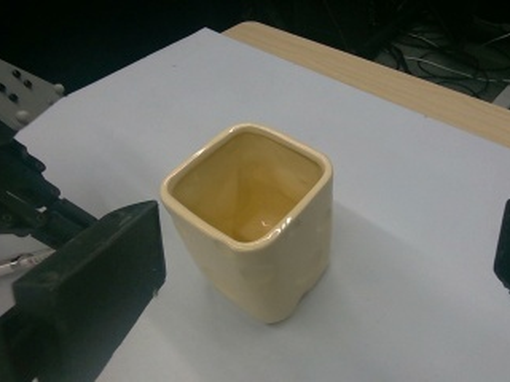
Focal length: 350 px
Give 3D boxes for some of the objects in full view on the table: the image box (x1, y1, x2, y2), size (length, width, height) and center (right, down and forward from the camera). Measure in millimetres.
cream ceramic cup: [161, 124, 333, 323]; [85, 84, 112]; [3, 30, 237] mm

